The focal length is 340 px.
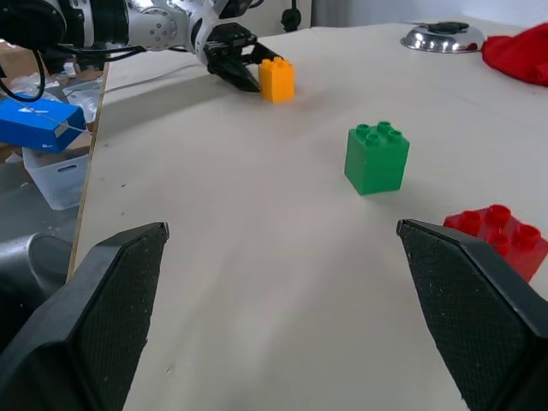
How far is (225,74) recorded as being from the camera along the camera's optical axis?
422 mm

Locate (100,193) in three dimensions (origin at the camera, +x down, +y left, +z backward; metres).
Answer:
(-0.008, 0.137, -0.272)

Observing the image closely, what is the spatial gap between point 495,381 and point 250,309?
0.429 feet

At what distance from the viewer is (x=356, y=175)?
251 millimetres

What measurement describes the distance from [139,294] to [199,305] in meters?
0.111

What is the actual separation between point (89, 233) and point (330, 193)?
0.176m

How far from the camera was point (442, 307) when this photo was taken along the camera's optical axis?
0.262ft

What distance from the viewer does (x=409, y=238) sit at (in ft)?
0.323

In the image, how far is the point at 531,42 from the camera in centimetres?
42.4

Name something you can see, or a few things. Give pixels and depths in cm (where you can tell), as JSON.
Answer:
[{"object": "red cube", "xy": [496, 235], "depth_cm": 15.8}, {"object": "blue box", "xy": [33, 124]}]

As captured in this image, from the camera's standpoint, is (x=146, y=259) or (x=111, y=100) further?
(x=111, y=100)

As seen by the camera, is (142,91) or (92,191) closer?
(92,191)

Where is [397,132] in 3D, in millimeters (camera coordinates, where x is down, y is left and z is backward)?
(-51, -90, -236)

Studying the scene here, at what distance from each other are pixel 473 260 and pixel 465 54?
0.604 m

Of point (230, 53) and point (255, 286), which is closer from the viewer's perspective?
point (255, 286)

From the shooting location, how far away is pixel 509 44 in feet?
1.494

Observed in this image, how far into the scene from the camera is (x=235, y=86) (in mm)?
427

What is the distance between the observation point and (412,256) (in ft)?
0.320
